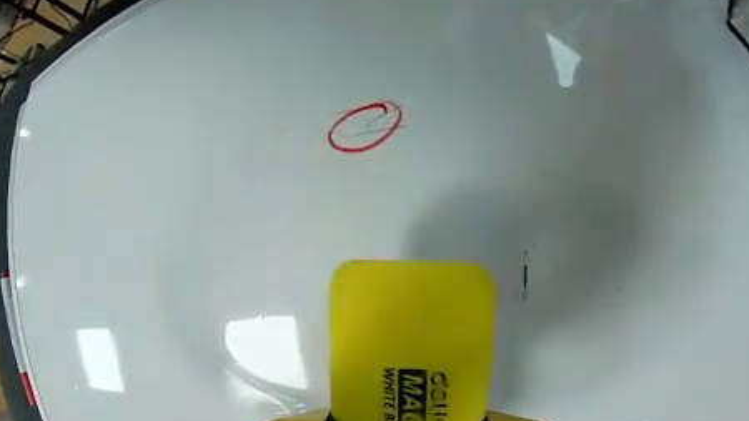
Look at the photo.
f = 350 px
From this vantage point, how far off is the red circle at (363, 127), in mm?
162mm

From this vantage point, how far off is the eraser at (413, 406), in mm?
90mm

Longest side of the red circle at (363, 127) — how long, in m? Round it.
0.04m

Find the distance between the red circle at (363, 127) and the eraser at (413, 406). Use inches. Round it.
5in

